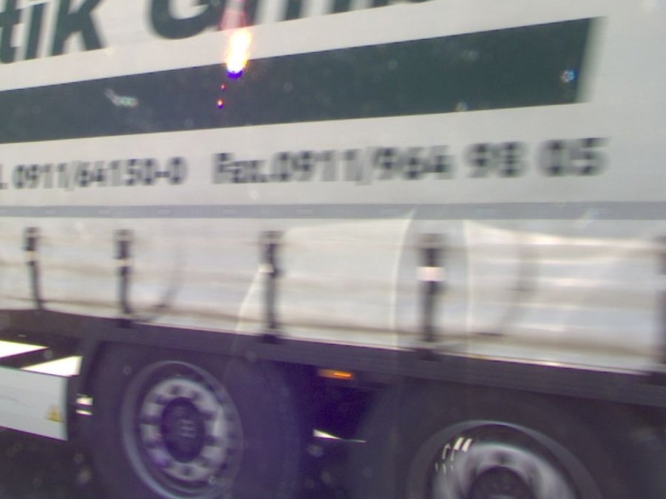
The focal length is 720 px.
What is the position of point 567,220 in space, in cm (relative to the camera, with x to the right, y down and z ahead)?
(69, -9, 236)

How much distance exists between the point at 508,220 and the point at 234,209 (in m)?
0.97

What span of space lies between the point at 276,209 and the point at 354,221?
0.29 m

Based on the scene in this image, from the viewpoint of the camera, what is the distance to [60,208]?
10.4 ft

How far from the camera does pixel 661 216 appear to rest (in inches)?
89.8

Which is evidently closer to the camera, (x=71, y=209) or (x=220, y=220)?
(x=220, y=220)

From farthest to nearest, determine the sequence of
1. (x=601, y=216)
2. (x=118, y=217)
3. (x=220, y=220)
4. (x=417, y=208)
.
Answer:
1. (x=118, y=217)
2. (x=220, y=220)
3. (x=417, y=208)
4. (x=601, y=216)

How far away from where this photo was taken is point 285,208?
2.66 meters

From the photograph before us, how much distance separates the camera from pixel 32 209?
331cm

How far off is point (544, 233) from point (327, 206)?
73 cm

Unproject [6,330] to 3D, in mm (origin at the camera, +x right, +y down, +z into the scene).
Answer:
(-1863, 453, 3896)

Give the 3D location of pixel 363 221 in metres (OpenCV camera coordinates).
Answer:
(0.10, -0.10, 2.58)

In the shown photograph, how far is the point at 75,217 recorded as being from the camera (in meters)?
3.11

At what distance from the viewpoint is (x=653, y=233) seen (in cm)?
254

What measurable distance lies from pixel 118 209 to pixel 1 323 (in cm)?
120

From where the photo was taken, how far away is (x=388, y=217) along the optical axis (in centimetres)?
253

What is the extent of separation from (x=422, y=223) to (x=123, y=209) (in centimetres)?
127

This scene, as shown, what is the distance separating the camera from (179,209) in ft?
9.66

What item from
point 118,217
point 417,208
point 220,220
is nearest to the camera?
point 417,208

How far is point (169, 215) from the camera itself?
2.89 metres

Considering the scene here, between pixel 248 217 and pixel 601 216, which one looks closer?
pixel 601 216

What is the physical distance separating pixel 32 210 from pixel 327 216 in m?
1.53

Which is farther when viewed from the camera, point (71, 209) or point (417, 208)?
point (71, 209)
